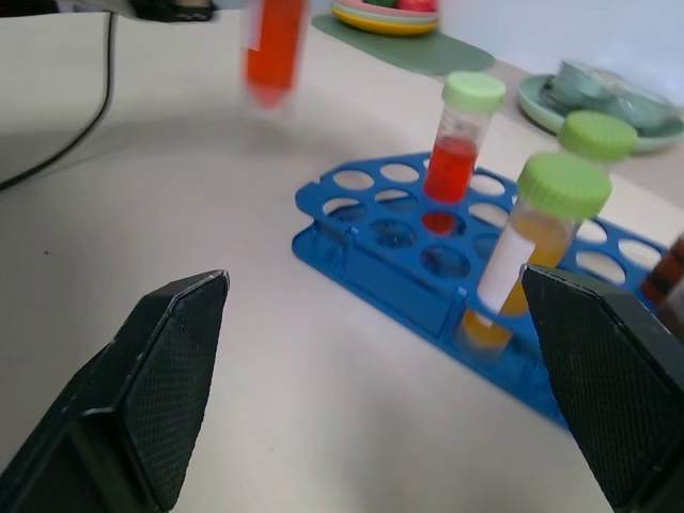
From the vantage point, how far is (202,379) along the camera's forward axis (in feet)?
0.269

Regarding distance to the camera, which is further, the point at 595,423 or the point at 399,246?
the point at 399,246

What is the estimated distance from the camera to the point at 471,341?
239mm

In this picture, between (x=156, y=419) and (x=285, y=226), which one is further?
(x=285, y=226)

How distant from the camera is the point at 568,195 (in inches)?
6.46

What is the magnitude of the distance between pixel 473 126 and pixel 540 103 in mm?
341

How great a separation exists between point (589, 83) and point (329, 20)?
1.534ft

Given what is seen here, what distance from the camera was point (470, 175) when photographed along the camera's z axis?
0.907 ft

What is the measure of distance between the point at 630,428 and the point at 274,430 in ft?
0.546

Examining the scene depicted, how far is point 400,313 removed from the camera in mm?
256

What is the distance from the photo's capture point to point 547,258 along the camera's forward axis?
190mm

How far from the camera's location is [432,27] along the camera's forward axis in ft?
2.358

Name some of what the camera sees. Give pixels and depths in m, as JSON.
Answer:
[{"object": "rack", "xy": [363, 245], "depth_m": 0.246}]

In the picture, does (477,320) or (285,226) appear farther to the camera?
(285,226)

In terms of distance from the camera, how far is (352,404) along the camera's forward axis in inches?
8.48

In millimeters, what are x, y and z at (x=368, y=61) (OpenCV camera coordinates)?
(46, -280, 608)

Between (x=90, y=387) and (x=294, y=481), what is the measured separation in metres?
0.152

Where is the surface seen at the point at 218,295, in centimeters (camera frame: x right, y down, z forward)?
(-2.6, 0.8, 9.3)
